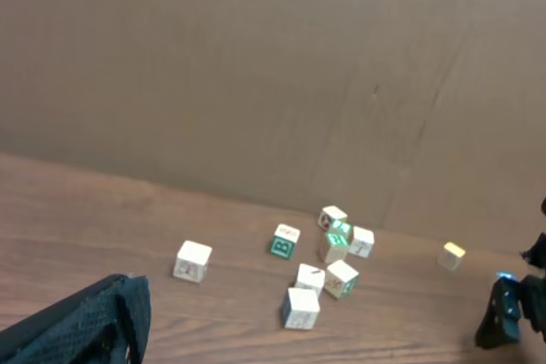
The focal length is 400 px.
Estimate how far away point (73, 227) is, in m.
0.447
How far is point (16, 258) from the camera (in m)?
0.383
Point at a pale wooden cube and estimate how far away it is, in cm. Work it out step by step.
Position in the image: (342, 277)
Opposite edges: (328, 292), (349, 266)
Span in the image = sqrt((349 - 328)^2 + (292 - 266)^2) = 33 px
Physical span ≈ 4.0 cm
Distance from the camera = focal length * physical span / span in the image = 400 * 4.0 / 33 = 48.5 cm
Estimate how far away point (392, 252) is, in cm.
63.7
